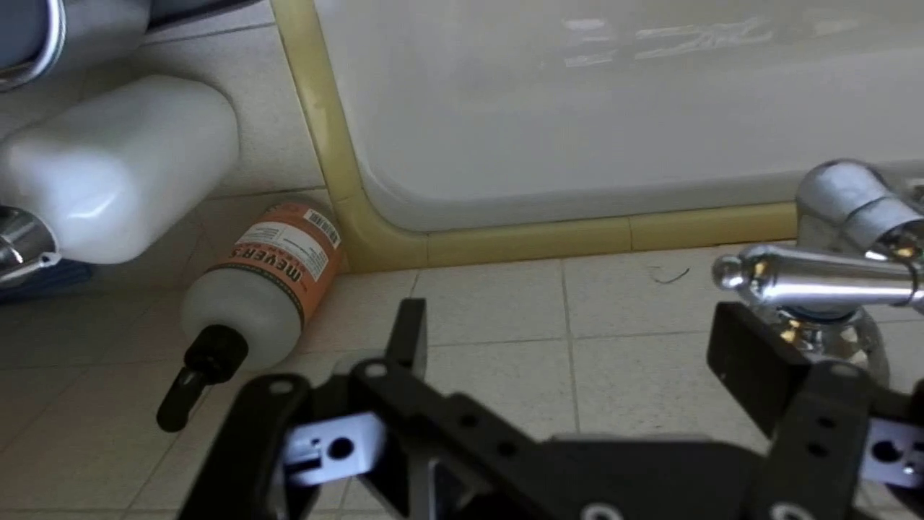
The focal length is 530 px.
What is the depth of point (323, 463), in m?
0.113
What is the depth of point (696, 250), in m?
0.372
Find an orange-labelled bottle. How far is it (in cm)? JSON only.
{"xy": [268, 282], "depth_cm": 30.1}
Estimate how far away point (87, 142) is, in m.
0.254
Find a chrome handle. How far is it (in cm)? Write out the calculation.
Pixel: (830, 278)
Opposite edges: (815, 309), (821, 252)
Apparent size = sqrt((821 - 815)^2 + (309 - 252)^2) = 57 px
Real size: about 1.9 cm
Distance = focal length * real size / apparent size = 530 * 1.9 / 57 = 17.7 cm
